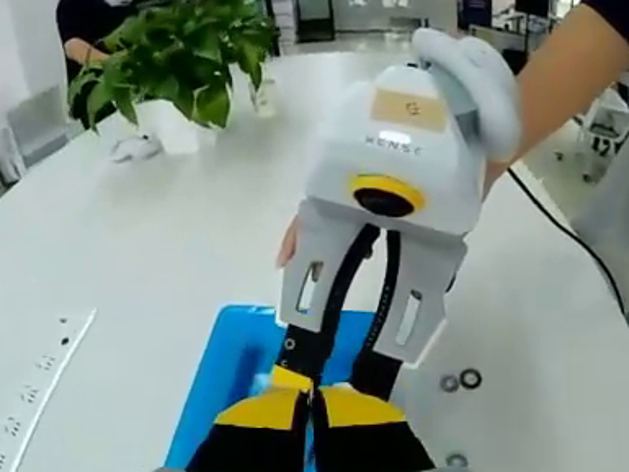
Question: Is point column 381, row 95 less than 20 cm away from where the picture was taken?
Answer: yes

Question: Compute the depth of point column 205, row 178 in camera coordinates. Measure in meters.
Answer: Roughly 0.540 m.

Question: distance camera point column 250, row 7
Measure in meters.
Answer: The camera is 0.525 m from point column 250, row 7.

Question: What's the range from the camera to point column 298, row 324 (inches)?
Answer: About 6.5 in.

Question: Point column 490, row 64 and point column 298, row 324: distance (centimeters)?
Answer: Roughly 14.4 cm.

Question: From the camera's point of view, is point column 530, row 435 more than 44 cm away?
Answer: no

